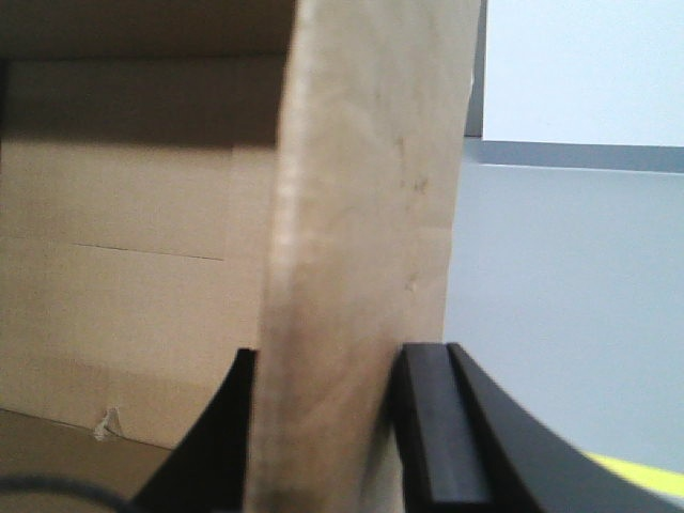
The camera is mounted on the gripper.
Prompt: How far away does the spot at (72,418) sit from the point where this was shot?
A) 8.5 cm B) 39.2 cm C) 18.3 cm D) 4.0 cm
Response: B)

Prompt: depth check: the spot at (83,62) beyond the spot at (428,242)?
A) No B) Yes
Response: B)

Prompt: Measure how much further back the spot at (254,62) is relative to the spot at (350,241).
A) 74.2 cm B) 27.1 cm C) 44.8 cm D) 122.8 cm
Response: B)

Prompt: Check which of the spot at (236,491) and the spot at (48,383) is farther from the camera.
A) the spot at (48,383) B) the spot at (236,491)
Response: A)

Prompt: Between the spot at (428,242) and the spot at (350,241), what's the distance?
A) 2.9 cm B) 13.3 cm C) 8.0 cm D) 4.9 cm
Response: C)

